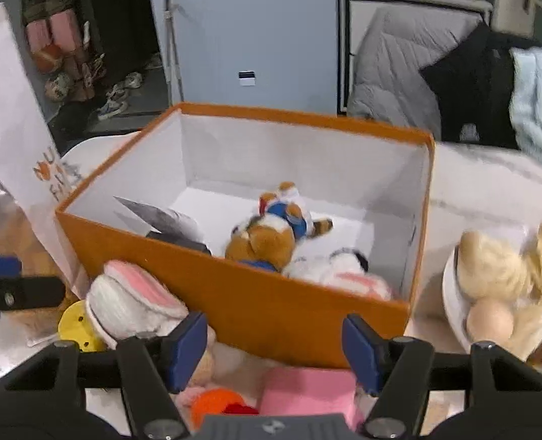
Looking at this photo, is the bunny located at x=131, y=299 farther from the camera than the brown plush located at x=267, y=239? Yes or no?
no

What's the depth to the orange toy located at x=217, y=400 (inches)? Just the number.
9.5

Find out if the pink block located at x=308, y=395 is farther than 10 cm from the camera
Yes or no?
yes

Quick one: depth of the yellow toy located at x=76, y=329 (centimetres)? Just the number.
28.8

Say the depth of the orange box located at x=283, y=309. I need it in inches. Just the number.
9.6

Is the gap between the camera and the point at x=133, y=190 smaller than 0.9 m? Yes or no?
yes

